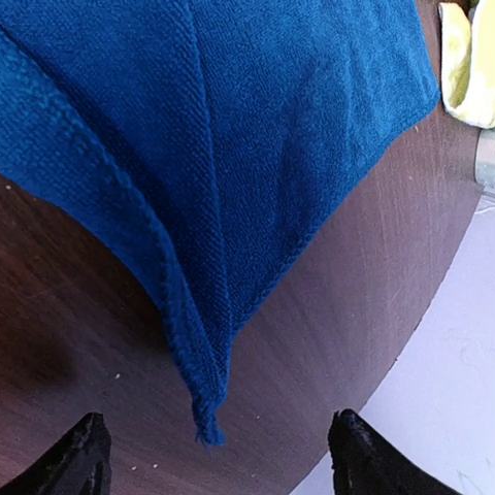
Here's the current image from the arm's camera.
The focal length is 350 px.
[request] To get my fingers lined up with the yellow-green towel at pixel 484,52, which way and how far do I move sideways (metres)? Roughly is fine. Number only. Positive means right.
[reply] +0.22
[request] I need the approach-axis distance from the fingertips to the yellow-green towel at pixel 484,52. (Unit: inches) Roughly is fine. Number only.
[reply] 7
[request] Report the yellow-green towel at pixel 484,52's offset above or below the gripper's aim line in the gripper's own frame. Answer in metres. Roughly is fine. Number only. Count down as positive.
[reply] -0.15
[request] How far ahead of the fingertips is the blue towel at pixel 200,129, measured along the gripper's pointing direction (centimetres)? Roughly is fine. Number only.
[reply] 4
